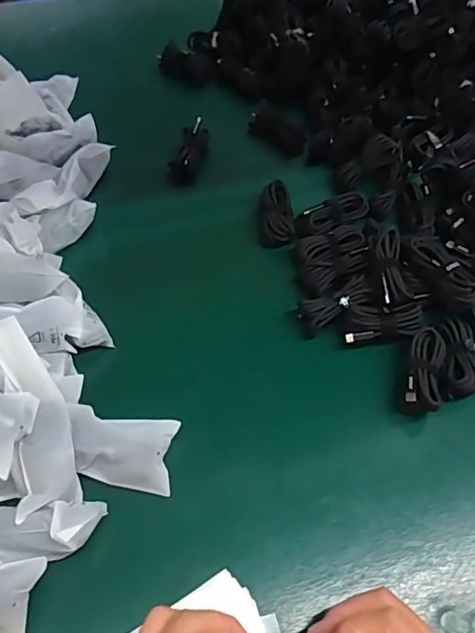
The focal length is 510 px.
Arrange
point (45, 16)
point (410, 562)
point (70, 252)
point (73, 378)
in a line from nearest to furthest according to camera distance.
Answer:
point (410, 562) → point (73, 378) → point (70, 252) → point (45, 16)

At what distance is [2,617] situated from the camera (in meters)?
0.33

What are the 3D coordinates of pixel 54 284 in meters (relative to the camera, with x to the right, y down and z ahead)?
(-0.166, -0.029, 0.462)

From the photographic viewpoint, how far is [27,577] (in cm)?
33.9

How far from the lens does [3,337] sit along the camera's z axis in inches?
14.76

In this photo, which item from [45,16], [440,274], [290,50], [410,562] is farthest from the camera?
[45,16]

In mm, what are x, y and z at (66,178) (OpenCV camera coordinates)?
(-183, -147, 544)

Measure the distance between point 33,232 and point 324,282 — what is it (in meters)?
0.29

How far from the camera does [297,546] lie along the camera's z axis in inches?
15.33

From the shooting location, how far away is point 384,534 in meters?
0.39

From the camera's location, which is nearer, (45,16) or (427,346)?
(427,346)

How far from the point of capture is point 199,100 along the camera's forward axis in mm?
694

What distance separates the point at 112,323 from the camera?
0.49 metres

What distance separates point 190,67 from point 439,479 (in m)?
0.61

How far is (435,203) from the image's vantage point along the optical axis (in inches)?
21.84

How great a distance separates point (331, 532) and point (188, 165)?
1.387 ft

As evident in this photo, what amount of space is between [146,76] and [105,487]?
0.57 m

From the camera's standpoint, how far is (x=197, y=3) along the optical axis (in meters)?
0.81

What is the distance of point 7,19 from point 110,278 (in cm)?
52.8

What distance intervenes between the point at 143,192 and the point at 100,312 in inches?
7.02

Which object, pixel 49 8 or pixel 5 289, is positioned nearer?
pixel 5 289

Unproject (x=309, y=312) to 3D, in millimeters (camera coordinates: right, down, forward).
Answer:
(68, -4, 480)
